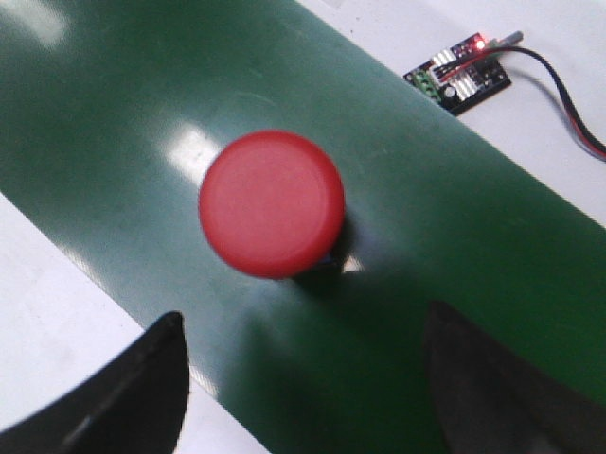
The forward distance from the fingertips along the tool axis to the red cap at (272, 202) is 1.3 cm.
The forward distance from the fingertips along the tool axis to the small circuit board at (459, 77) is 16.6 cm.
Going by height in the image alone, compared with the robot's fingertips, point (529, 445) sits lower.
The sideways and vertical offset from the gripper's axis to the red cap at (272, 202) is 1.0 cm left and 3.3 cm up.
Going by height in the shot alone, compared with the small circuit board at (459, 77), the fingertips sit lower.
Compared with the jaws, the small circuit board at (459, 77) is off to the right.
